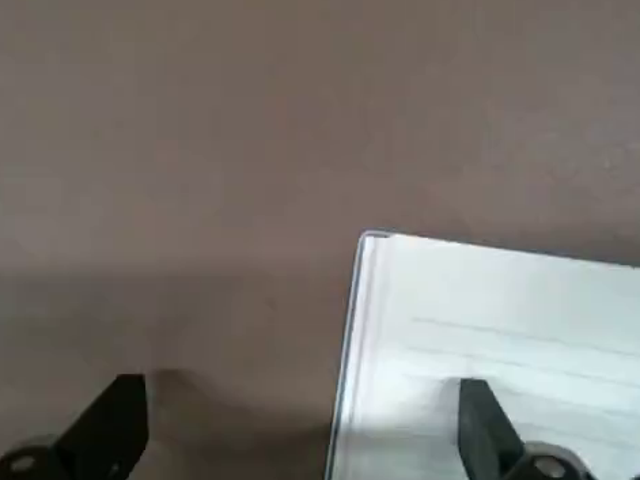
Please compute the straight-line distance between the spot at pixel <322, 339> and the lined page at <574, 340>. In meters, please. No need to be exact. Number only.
0.07
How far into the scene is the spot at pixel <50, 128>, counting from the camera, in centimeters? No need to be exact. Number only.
16
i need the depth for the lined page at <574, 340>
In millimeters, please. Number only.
142
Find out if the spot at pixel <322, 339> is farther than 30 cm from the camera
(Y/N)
N
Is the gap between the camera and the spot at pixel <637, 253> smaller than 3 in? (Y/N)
N
